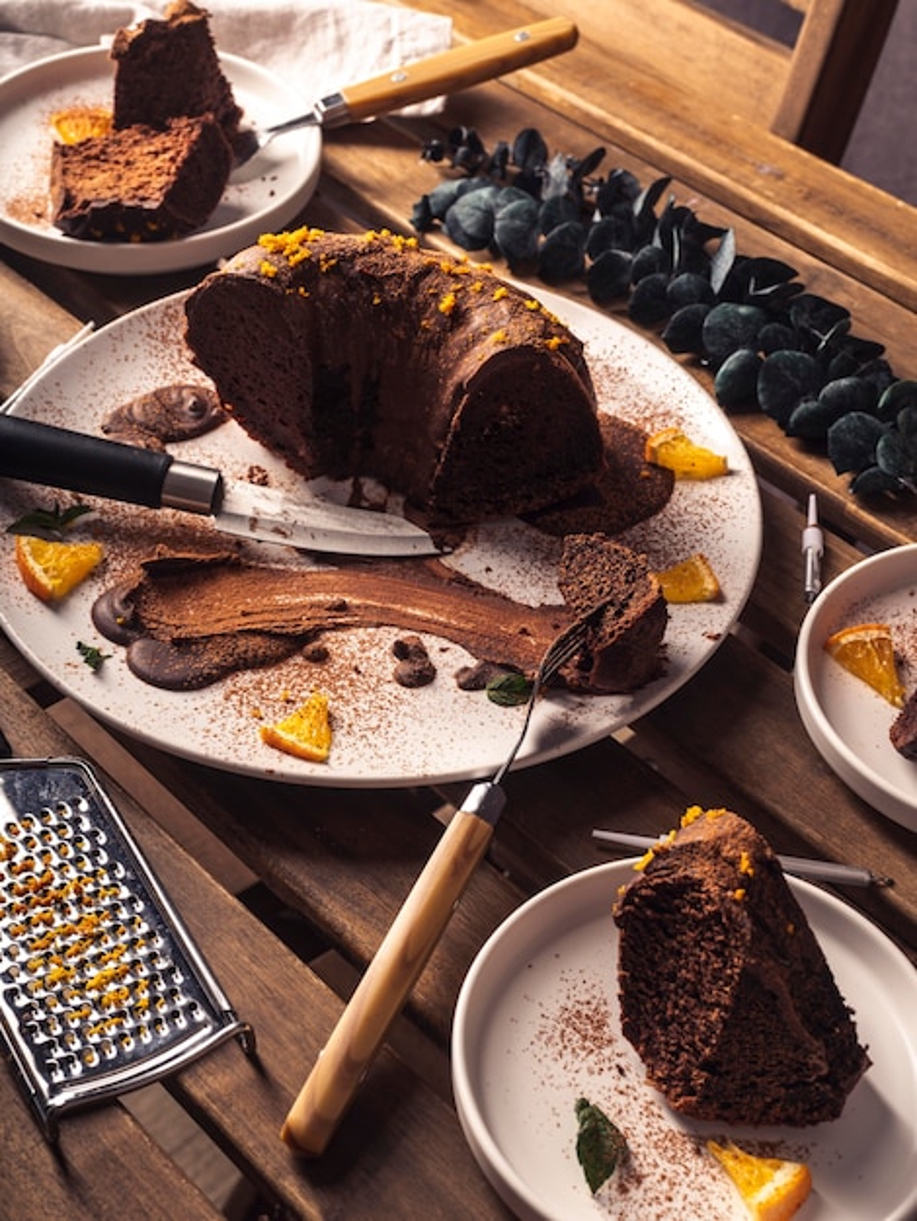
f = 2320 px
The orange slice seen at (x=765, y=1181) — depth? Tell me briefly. Around 67.7 cm.
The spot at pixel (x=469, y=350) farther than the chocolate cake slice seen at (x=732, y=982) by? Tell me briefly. Approximately 18.6 cm.
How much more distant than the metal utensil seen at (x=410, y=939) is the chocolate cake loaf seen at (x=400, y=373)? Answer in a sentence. The chocolate cake loaf seen at (x=400, y=373) is farther by 18.8 cm.
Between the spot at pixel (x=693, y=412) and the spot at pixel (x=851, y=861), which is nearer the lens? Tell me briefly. Closer: the spot at pixel (x=851, y=861)
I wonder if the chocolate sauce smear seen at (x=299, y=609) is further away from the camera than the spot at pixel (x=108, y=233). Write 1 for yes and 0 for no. 0
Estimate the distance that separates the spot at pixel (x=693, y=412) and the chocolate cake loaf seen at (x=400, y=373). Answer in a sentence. I get 12.3 cm.
